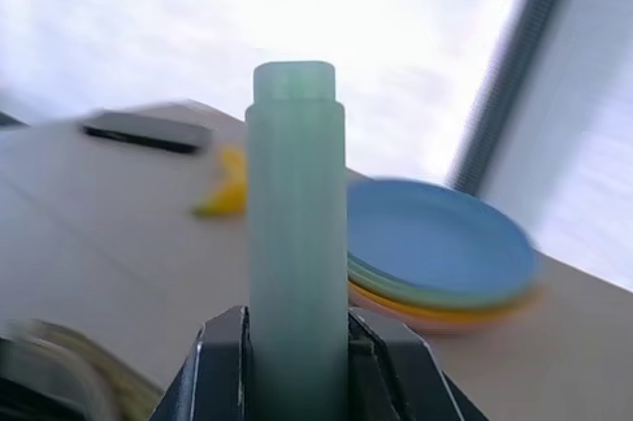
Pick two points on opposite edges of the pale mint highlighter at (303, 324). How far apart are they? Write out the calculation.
Physical size ≈ 1.5 cm
Opposite edges: (249, 326), (347, 324)
Apparent size = √((347 - 249)² + (326 - 324)²) = 98 px
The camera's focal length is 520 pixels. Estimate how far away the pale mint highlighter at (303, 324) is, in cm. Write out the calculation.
Distance from the camera = focal length · physical size / apparent size = 520 · 1.5 / 98 = 8.0 cm
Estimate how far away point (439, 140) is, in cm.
79.0
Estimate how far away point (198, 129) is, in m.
0.720
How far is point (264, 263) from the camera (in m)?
0.078
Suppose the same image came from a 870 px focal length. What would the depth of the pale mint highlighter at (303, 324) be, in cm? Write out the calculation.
Distance from the camera = focal length · physical size / apparent size = 870 · 1.5 / 98 = 13.3 cm
